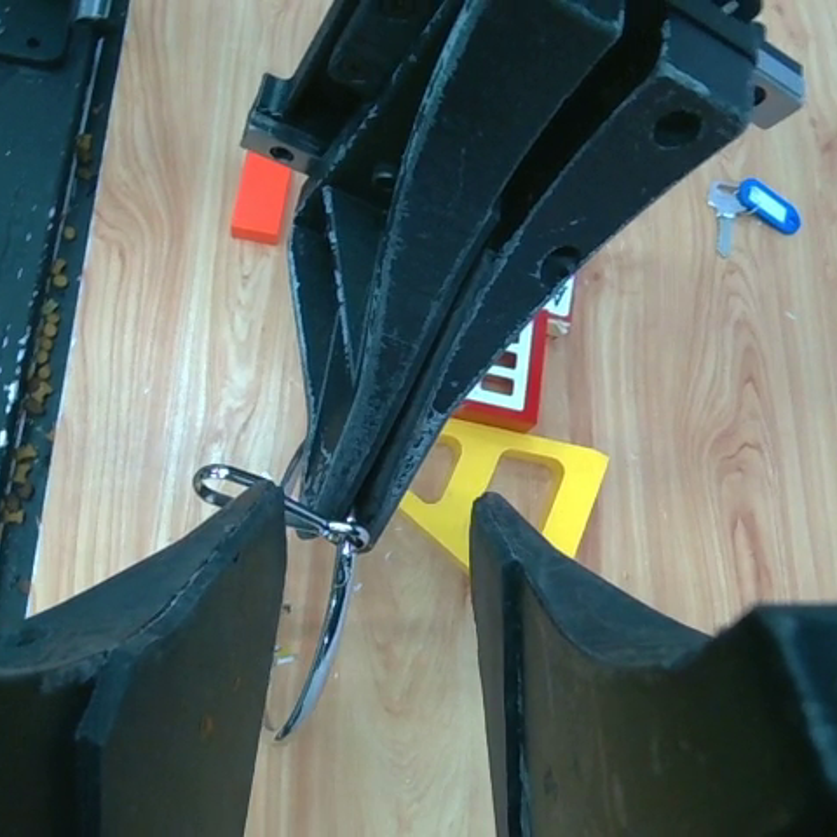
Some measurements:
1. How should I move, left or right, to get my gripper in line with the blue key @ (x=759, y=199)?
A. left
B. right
B. right
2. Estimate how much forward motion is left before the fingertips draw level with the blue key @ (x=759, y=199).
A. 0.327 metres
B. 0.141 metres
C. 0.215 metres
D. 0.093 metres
A. 0.327 metres
